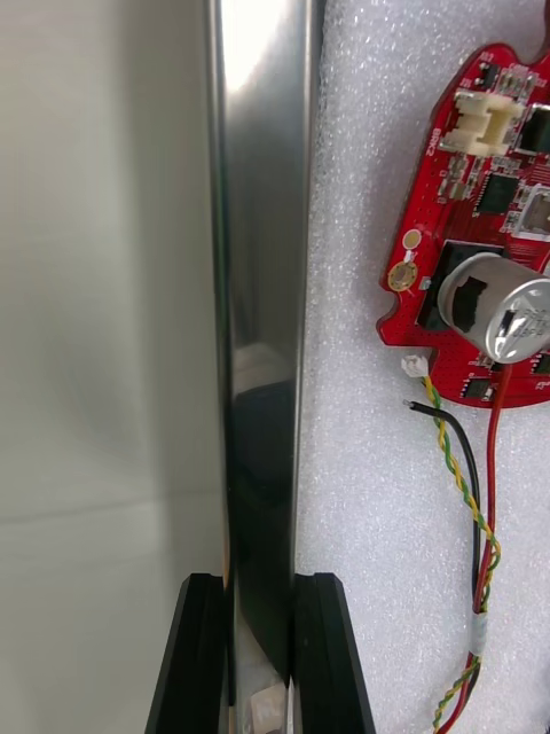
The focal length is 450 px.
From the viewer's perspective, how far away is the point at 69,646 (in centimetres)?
12.6

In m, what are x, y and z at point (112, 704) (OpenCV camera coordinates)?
(-0.048, 0.106, 0.140)

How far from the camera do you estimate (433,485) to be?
13.9 cm

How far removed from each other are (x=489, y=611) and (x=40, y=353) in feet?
0.625

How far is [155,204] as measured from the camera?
0.279 ft

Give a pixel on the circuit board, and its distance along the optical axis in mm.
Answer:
(481, 229), 103 mm

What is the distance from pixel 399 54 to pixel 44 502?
122 mm

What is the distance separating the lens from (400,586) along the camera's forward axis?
156mm

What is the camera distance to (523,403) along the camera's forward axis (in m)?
0.129

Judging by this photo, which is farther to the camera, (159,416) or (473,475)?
(473,475)

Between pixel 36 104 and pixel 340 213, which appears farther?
pixel 340 213

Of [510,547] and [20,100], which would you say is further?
[510,547]

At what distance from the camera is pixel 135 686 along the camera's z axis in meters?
0.139

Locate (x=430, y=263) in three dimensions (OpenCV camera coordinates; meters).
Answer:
(0.038, -0.024, 0.104)

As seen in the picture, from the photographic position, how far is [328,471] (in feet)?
0.413

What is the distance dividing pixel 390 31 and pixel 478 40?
0.019 metres

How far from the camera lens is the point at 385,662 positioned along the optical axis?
174 millimetres

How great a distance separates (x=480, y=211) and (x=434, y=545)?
10.8 centimetres
